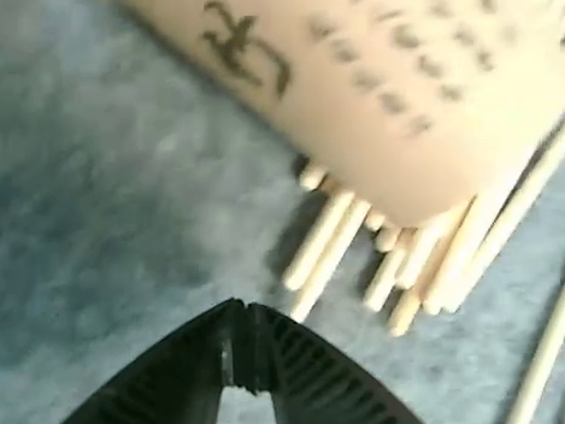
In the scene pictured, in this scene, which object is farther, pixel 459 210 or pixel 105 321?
pixel 459 210

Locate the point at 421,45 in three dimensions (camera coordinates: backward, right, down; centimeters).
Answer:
(-10.5, 2.7, -3.2)

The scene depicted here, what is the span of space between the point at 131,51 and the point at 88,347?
77 millimetres

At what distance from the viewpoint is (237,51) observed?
11.6 cm

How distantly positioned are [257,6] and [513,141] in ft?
0.206

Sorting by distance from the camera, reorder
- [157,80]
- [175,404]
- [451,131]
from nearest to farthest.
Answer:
[175,404] → [451,131] → [157,80]

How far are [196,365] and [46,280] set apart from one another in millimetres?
49

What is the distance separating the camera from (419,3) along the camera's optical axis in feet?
0.331

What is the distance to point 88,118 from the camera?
0.139 m

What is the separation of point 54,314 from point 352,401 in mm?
76

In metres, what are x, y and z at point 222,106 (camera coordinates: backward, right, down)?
(-0.153, -0.017, -0.030)

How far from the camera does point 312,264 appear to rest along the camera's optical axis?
15.0cm

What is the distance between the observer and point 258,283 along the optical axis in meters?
0.149

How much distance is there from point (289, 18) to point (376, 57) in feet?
0.061

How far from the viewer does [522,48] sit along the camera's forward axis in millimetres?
111

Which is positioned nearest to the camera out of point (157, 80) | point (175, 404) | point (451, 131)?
point (175, 404)

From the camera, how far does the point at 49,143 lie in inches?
5.30

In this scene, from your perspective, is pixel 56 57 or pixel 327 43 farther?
pixel 56 57

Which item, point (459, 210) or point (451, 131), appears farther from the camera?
point (459, 210)

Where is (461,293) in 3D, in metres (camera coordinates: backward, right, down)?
(-0.167, 0.055, 0.025)

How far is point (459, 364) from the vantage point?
170 mm

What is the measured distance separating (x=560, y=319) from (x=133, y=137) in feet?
0.485

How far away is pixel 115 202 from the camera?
0.455 ft
